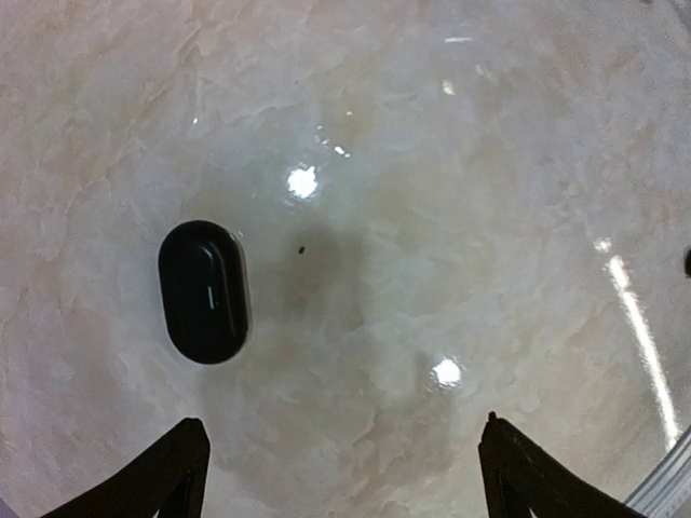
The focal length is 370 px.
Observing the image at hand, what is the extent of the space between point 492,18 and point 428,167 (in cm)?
10.6

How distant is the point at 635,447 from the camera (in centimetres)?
21.1

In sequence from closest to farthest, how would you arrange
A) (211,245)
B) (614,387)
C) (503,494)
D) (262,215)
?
1. (503,494)
2. (211,245)
3. (262,215)
4. (614,387)

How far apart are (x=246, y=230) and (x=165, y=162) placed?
0.182 ft

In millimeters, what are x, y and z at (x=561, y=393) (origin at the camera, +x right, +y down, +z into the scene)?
(141, 89, 197)

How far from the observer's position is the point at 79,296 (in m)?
0.168

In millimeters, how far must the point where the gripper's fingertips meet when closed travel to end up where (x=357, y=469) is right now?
122

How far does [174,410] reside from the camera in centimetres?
17.8

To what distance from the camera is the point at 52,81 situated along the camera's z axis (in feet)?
0.510

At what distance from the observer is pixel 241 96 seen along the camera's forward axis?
168mm

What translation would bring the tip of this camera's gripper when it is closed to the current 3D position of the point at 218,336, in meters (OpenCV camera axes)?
(-0.056, -0.016, 0.063)

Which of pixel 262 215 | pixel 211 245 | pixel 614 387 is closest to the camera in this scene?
pixel 211 245

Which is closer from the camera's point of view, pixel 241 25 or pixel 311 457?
pixel 241 25

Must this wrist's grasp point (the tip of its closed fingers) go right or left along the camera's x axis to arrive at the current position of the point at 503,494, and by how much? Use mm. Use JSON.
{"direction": "right", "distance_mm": 42}

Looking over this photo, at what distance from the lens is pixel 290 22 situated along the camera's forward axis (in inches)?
6.53

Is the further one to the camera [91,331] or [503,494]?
[91,331]

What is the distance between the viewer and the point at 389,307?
0.182 meters

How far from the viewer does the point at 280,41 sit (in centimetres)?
16.6

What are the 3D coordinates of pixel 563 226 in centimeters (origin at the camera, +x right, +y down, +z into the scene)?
(12.8, -1.6, 18.7)

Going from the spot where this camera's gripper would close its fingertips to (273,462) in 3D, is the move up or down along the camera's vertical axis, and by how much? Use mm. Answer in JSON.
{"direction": "down", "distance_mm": 66}

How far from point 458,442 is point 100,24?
0.329 meters

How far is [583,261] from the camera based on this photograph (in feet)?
0.624

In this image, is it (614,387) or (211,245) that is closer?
(211,245)

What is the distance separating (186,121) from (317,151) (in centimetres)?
7.0

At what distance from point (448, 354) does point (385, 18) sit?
0.184m

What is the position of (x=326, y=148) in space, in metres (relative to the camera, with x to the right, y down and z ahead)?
(-0.008, -0.051, 0.173)

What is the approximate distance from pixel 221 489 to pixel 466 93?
26.8 cm
